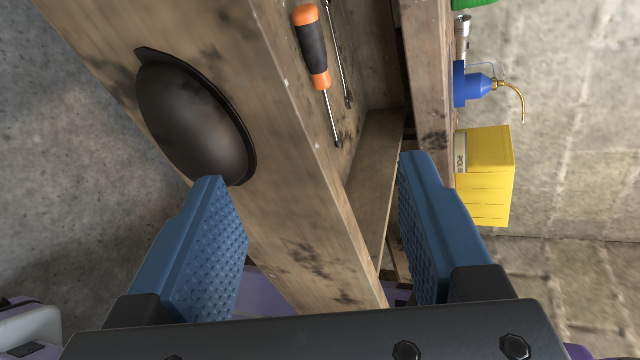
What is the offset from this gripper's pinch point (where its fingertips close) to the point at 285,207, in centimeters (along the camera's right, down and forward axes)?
(-2.4, 1.2, 11.1)

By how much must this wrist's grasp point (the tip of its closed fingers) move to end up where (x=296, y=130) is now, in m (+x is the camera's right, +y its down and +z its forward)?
(-0.011, -0.036, 0.050)

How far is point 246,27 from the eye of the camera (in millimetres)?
143

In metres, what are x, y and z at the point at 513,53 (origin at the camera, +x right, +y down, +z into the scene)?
(0.588, -0.384, 1.003)

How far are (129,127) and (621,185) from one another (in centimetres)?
173.5

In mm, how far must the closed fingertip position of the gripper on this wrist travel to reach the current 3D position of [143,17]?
119

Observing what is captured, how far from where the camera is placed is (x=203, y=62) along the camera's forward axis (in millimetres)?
164

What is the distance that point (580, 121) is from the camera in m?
1.105

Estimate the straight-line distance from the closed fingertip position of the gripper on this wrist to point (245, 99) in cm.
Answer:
7.7

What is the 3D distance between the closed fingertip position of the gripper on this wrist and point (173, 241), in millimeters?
55

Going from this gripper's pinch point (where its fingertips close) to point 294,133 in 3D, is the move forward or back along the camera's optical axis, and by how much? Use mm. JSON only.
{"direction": "forward", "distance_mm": 52}

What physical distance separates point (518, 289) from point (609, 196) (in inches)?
20.43

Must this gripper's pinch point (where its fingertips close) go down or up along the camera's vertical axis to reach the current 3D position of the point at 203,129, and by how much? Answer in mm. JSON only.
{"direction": "up", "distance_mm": 35}

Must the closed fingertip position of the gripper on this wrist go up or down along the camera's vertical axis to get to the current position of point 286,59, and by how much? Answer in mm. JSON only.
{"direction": "up", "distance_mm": 67}

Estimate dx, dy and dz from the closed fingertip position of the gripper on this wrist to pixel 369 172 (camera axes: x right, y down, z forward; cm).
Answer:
(8.5, -2.1, 42.3)

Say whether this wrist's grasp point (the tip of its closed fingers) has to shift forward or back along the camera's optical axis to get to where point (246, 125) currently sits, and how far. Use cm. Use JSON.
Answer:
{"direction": "forward", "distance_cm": 5.8}

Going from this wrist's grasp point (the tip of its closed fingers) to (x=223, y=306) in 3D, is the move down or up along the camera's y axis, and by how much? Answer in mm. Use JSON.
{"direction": "down", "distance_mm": 34}

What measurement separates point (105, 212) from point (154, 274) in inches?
38.75

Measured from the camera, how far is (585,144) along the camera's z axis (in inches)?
45.90

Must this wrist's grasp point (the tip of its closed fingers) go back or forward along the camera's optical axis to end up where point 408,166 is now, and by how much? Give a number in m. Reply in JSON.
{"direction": "back", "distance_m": 0.023}
